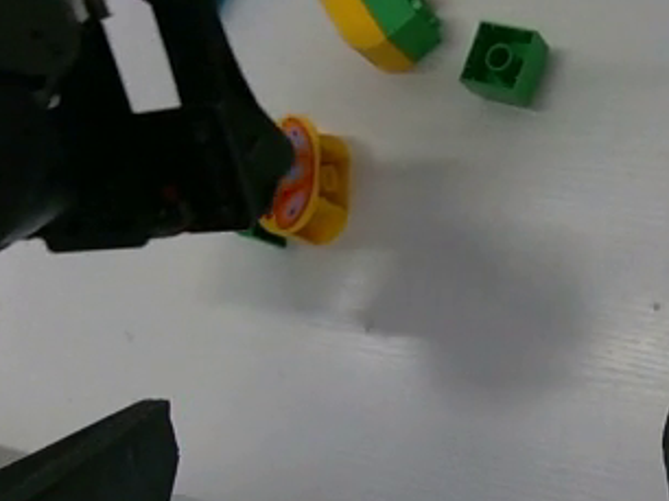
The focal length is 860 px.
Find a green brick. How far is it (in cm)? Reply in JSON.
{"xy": [506, 62], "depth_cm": 42.1}
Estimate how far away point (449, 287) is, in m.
0.427
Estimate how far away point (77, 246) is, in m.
0.338
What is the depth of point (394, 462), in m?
0.427
